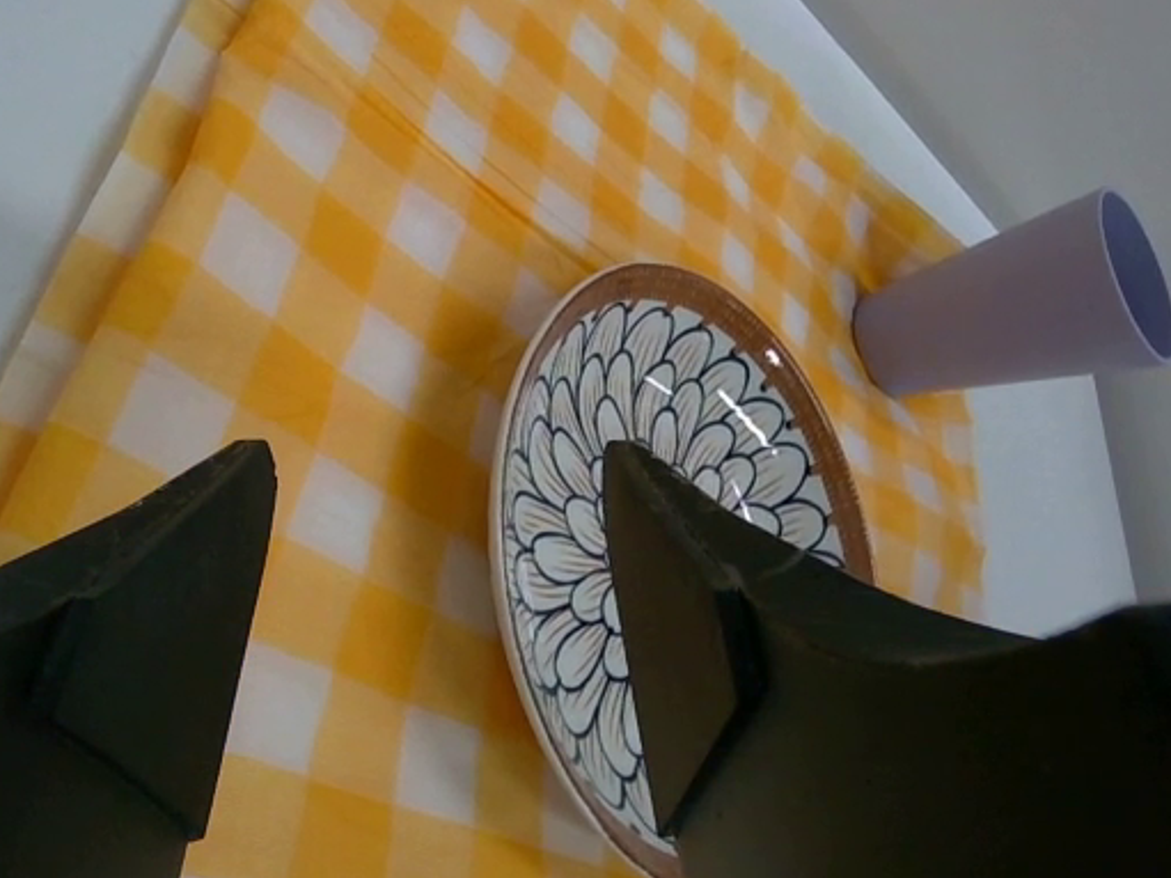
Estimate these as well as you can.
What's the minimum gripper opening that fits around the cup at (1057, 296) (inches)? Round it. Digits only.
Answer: 3
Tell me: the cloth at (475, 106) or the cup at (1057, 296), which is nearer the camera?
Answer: cloth
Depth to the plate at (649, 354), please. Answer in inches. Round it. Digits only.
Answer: 13
